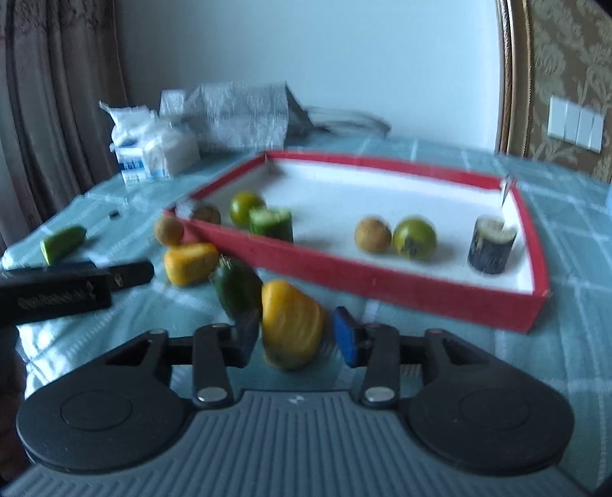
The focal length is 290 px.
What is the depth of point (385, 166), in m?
0.310
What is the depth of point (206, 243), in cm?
22.7
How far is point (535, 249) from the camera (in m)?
0.152
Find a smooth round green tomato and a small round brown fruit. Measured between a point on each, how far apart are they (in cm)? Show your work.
Smooth round green tomato: pixel (415, 240), depth ≈ 19.0 cm
Small round brown fruit: pixel (373, 235), depth ≈ 20.6 cm
Offset across the image ≈ 2.8 cm
Depth offset = 20.6 - 19.0 = 1.6 cm
Total distance = √(offset across the image² + depth offset²) = √(2.8² + 1.6²) = 3.2 cm
